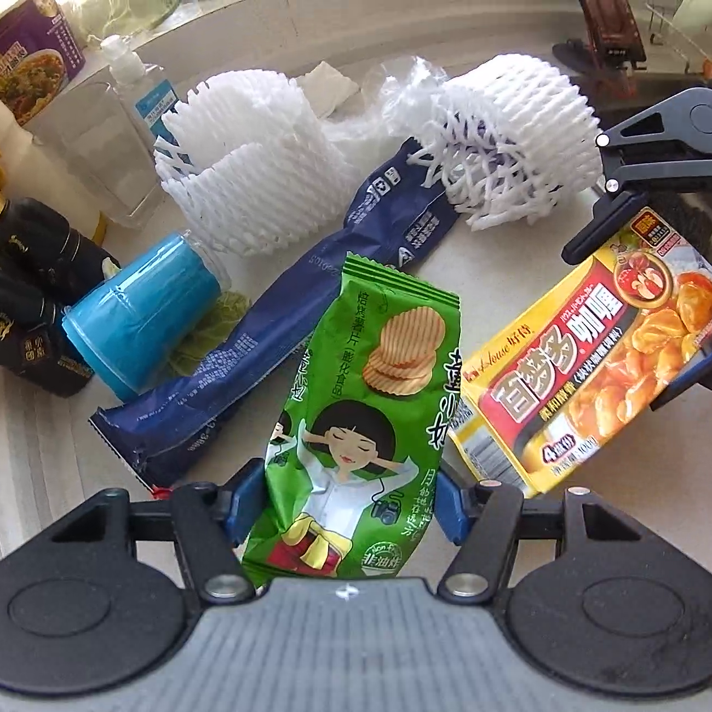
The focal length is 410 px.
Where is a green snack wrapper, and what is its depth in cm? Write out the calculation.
Position in the image: (359, 434)
Edge pixels: (281, 414), (441, 450)
Span in the image = √((441 − 281)² + (450 − 414)²) = 164 px
True span ≈ 5.2 cm
Depth = focal length × true span / span in the image = 410 × 5.2 / 164 = 13.0 cm
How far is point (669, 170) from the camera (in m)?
0.12
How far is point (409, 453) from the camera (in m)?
0.12
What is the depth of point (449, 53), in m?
0.28
